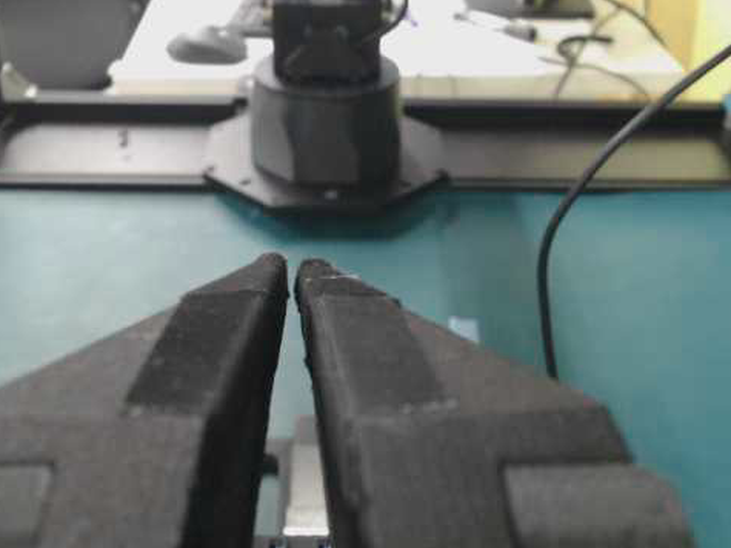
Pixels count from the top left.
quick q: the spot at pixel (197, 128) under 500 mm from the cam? no
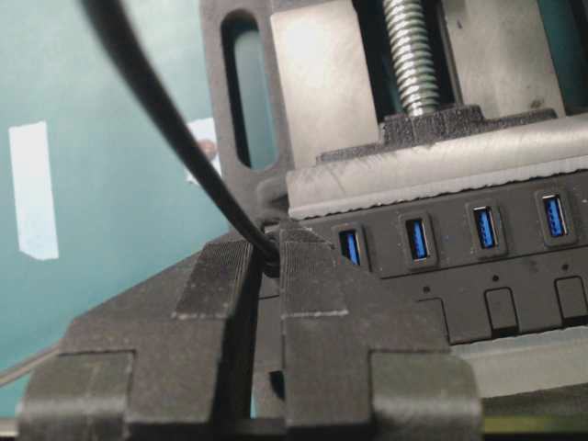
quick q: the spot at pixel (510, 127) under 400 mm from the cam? yes
